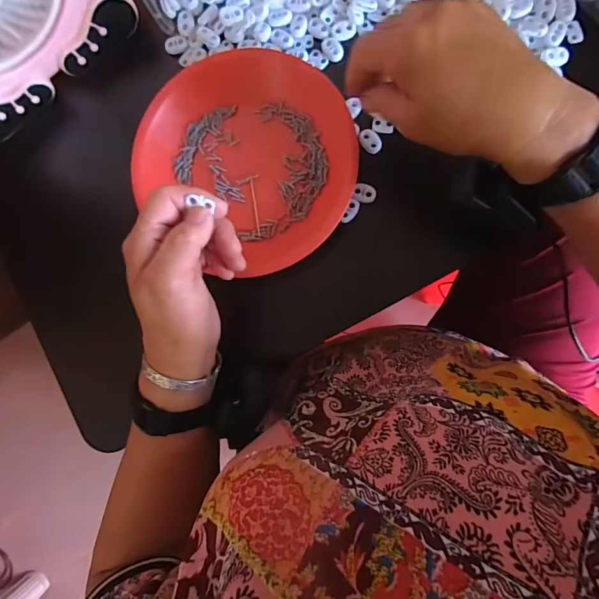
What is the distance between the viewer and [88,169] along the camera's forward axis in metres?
0.45

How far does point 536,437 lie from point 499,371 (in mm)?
81

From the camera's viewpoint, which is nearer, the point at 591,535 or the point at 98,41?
the point at 591,535

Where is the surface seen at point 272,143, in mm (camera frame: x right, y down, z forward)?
(-25, -143, 354)

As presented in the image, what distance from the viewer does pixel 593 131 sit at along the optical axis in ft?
0.69

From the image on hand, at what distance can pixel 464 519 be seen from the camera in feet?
0.63

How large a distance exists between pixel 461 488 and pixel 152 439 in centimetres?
21.9

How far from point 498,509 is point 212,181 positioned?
32.6cm

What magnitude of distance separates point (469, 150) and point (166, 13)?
1.019 feet

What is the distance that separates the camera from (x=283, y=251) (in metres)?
0.33

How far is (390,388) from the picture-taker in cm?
30.6

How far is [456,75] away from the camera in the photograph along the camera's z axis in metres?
0.21

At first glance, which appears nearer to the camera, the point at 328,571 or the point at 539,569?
the point at 539,569

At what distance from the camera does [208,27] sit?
0.36m

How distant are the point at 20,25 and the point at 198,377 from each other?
13.79 inches

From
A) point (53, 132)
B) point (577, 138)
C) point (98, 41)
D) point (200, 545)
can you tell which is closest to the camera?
point (577, 138)

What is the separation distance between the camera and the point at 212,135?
0.36 m

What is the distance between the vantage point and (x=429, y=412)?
0.24 metres

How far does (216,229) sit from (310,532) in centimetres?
19.8

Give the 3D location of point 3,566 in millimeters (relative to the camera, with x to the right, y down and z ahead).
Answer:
(-909, 821, 1191)

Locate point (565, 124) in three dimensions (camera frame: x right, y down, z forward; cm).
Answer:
(14.4, -9.5, 21.0)

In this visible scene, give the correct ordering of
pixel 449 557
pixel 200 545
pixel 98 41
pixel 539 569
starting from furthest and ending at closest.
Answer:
pixel 98 41 → pixel 200 545 → pixel 449 557 → pixel 539 569

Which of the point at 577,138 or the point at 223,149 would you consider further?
the point at 223,149
